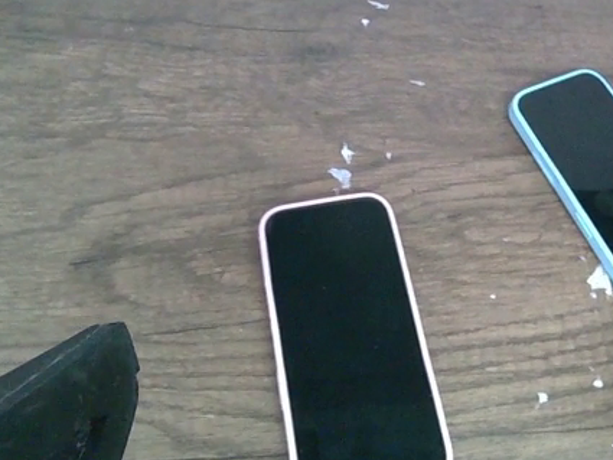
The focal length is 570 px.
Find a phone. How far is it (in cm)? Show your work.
Location: (359, 397)
Opposite edges: (278, 358), (423, 336)
Size in the image = √((423 − 278)² + (358 − 336)²) = 147 px
Physical size ≈ 7.4 cm
Distance = focal length × physical size / size in the image = 570 × 7.4 / 147 = 28.7 cm
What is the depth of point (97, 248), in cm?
30.2
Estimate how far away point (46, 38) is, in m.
0.360
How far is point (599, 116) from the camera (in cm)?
37.2
